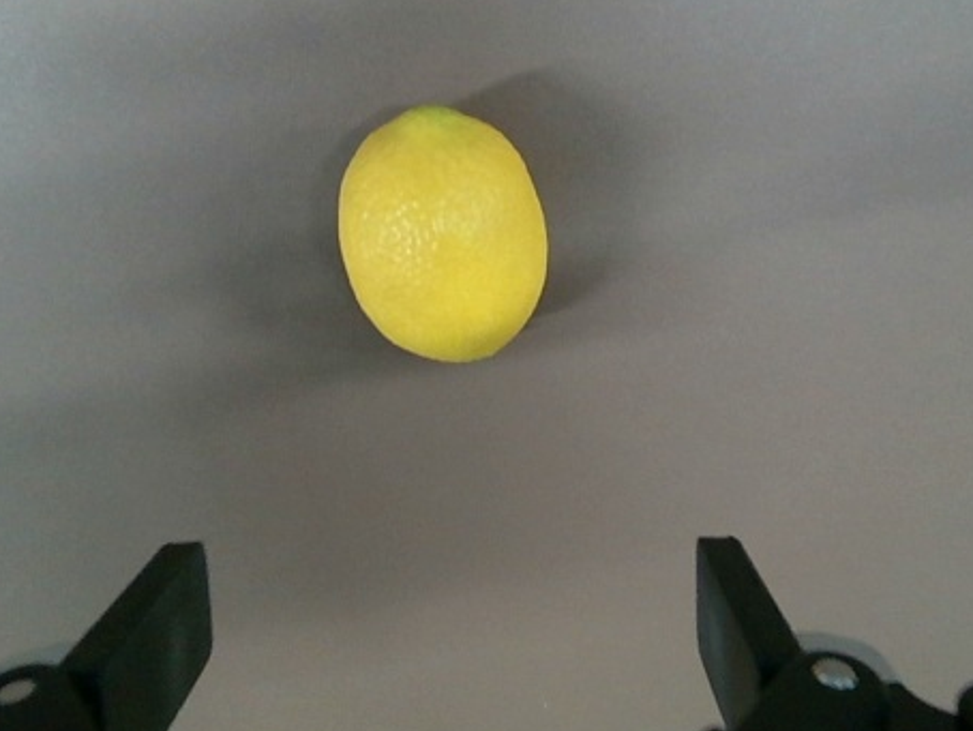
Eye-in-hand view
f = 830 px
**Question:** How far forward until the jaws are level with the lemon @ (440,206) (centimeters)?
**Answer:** It's 8.3 cm.

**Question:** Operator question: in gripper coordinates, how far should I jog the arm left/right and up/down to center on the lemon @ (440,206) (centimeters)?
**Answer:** Move the gripper 0.8 cm left and 6.2 cm up.

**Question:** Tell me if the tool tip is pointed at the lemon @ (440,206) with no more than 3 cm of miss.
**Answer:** No.

